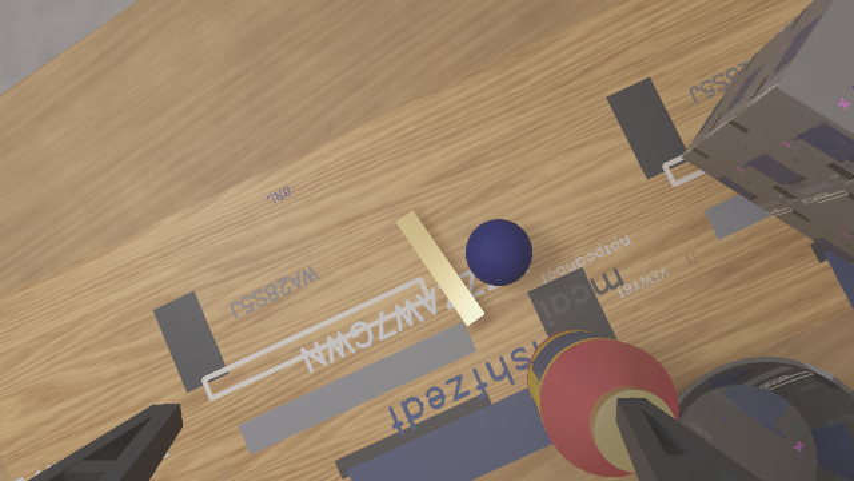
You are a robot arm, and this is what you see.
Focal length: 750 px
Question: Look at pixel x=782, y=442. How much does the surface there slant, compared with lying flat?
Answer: approx. 0°

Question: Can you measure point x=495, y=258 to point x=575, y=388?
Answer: approx. 13 cm

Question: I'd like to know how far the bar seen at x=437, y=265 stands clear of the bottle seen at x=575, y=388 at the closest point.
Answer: approx. 4 cm

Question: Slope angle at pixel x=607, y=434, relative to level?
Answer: approx. 0°

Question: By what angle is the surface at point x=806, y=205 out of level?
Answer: approx. 90°

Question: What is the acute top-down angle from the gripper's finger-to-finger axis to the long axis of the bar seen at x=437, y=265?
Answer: approx. 56°

